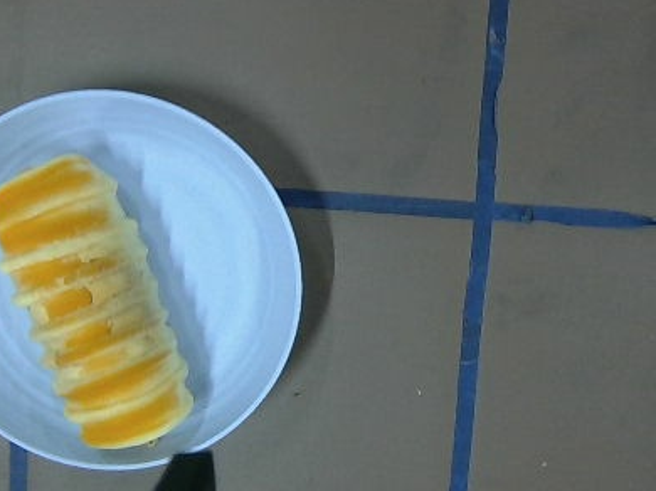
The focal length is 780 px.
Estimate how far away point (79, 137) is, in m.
0.406
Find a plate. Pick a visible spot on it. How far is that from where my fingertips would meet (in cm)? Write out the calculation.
Where the fingertips would meet: at (447, 463), depth ≈ 16.0 cm
Plate: at (216, 231), depth ≈ 41.8 cm
Ahead = object depth − fingertip depth = 41.8 − 16.0 = 25.8 cm
Right of the fingertips ≈ -10.5 cm
Down from the fingertips ≈ -3.1 cm
Distance = √(ahead² + right² + down²) = √(25.8² + (-10.5)² + (-3.1)²) = 28.0 cm
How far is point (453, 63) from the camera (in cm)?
41.0
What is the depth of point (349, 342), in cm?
42.9
